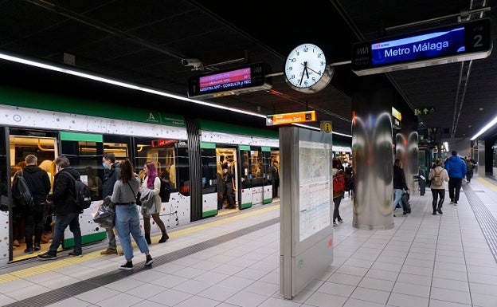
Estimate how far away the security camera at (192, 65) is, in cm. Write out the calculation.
Edges: (181, 63), (203, 64)
Physical size ~ 34.6 cm
Size in pixels = sqrt((203 - 181)**2 + (64 - 63)**2) = 22 px
Focal length ~ 320 px
Depth = focal length * physical size / size in pixels = 320 * 34.6 / 22 = 503.3 cm
